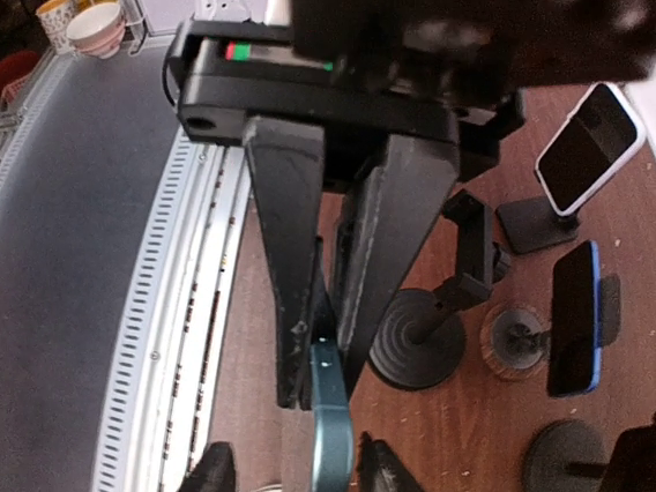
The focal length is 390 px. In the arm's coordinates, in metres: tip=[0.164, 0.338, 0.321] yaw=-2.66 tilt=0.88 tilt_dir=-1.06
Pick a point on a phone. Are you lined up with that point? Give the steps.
Phone: at (603, 133)
Spot straight below the gripper: (298, 458)
Offset right in the picture ≈ 0.289 m
Offset up in the picture ≈ 0.226 m
Picture right, in the arm's axes = (cos(yaw), sin(yaw)) = (cos(-2.66), sin(-2.66)) = (-0.886, -0.463)
Picture up, in the arm's axes = (-sin(yaw), cos(yaw)) = (0.463, -0.886)
Move = offset right × picture right + offset up × picture up = 0.289 × (-0.886, -0.463) + 0.226 × (0.463, -0.886) = (-0.151, -0.334) m
New position = tip + move = (0.164, 0.338) + (-0.151, -0.334) = (0.013, 0.004) m
Length of the move = √((-0.151)² + (-0.334)²) = 0.367 m
Lined up (within 0.02 m)? 0.367 ≥ 0.02, so no
